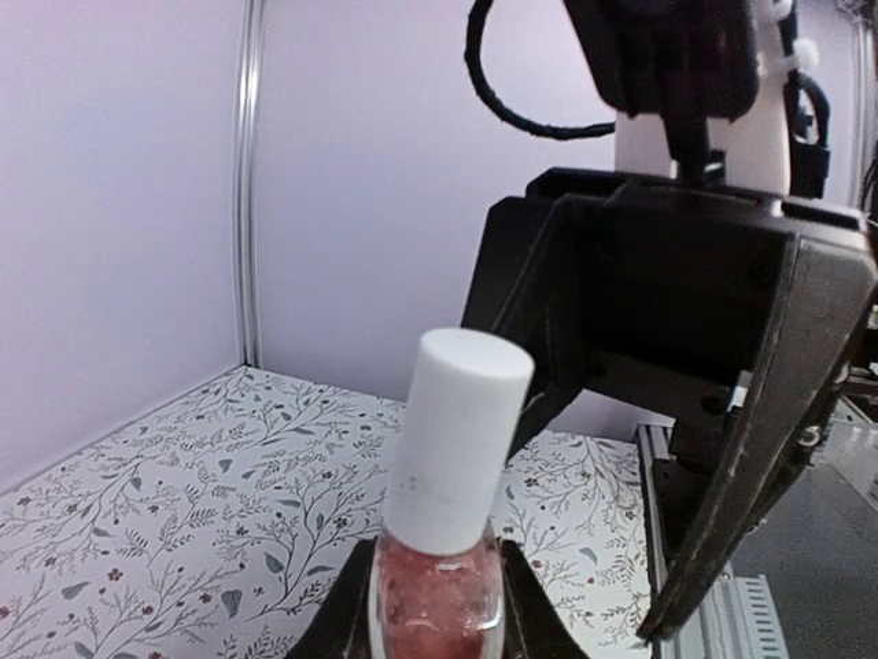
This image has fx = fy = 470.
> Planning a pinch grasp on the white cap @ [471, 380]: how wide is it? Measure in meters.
0.015
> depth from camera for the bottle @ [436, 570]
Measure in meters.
0.063
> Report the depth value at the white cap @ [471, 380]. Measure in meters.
0.058
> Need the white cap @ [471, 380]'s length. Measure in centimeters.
3.4
